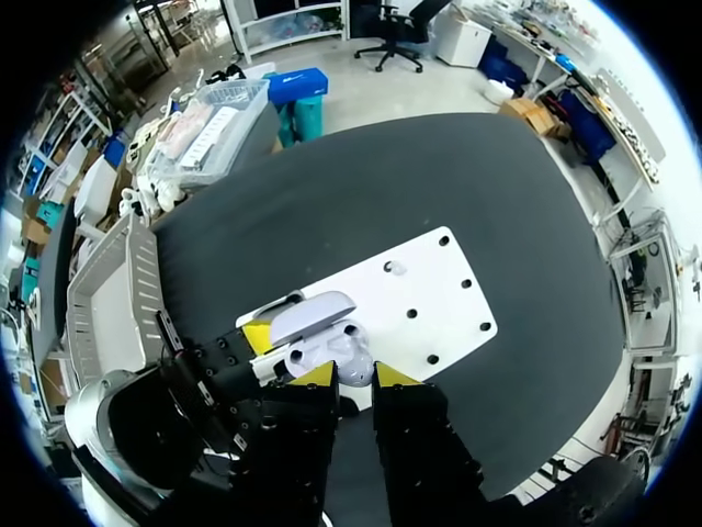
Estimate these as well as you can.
Tell me how far into the scene the surface at column 267, row 94 sits, measured from the camera. Answer in cm. Format: JSON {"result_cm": 48.4}
Judging from the image, how far is the surface at column 267, row 94 from the surface at column 462, row 367? Answer in cm. Format: JSON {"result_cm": 78.5}
What's the distance from my viewpoint to the surface at column 536, row 247? Answer in cm. Format: JSON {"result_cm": 28.8}
Looking at this photo, what's the depth of the surface at column 173, row 307? Answer in cm. Format: JSON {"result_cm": 26.9}
At what distance from the camera does the surface at column 329, row 336 appear? Answer in cm. Format: JSON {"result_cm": 11.7}
What's the depth of the surface at column 462, row 367 in this frame? Answer in cm. Format: JSON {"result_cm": 25.4}
From this vantage point, how far off is the surface at column 448, row 186? Answer in cm. Format: JSON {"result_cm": 30.8}
How far apart, point to point, are the surface at column 536, row 247 and the surface at column 278, row 260? Answer in cm. Format: JSON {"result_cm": 39.2}
